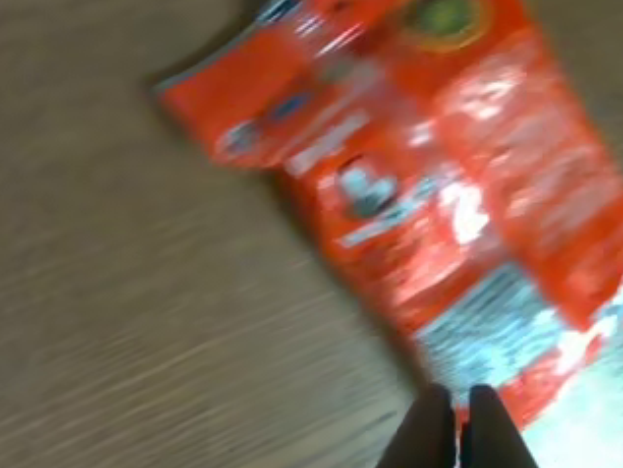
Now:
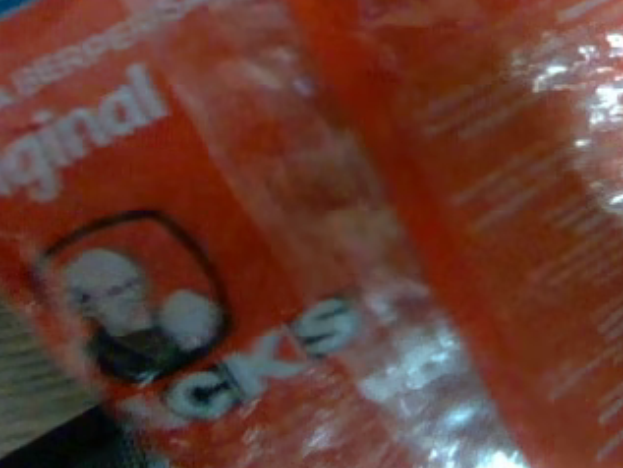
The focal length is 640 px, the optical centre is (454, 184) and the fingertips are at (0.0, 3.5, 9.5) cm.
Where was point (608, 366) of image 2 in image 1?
[541, 202]
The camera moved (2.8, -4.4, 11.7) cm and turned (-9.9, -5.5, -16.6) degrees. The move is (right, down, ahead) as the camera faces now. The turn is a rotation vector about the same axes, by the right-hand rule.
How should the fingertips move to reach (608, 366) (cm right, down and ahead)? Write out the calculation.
Match in image 1: (541, 202)
Lens distortion: small
With the camera's turn undone = (541, 202) rotated by (9.9, 5.5, 16.6) degrees = (612, 125)
Shift in y = 125 - 366 = -241 px
Pixels from centre = 125 - 184 = -59 px
Depth = (focal length · move down - pixels from centre · move ahead) / shift = (640 · (-4.4) - (-59) · 11.7) / (-241) = (-2816 - (-690.3)) / (-241) = -2125.7 / (-241) = 8.8 cm
Right of the camera = (x - centre x) · depth / focal length = (608 - 454) · 8.8 / 640 = 2.1 cm
Down from the camera = (y - centre y) · depth / focal length = (366 - 184) · 8.8 / 640 = 2.5 cm
From the fingertips = (right, down, depth) - fingertips = (2.1, 2.5, 8.8) - (0.0, 3.5, 9.5) = (2.1, -1.0, -0.7) cm
Between the fingers? maybe
